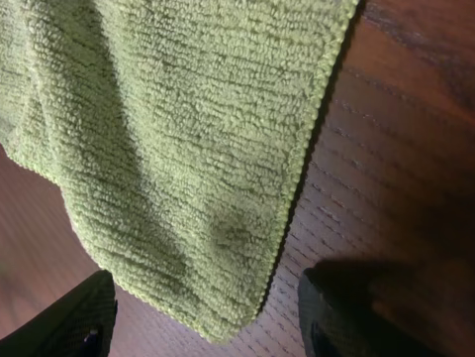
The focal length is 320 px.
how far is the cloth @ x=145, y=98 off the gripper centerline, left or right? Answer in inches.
left: 0.8

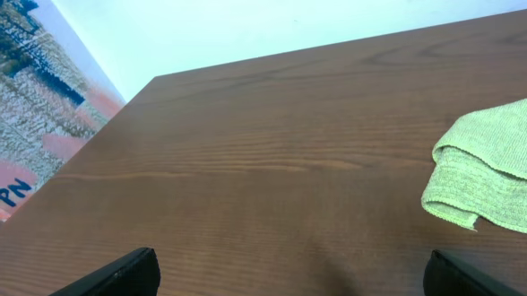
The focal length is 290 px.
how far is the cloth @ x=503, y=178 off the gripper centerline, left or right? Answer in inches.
right: 7.5

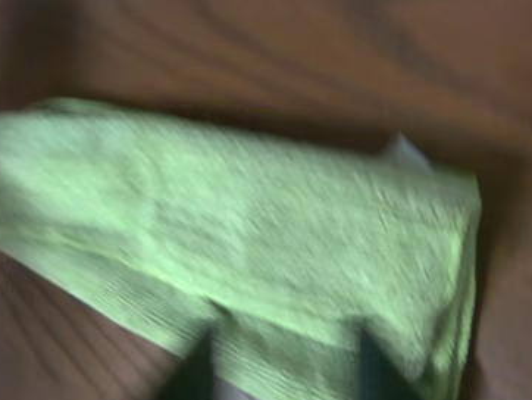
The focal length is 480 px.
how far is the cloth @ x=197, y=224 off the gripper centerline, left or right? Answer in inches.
left: 1.4

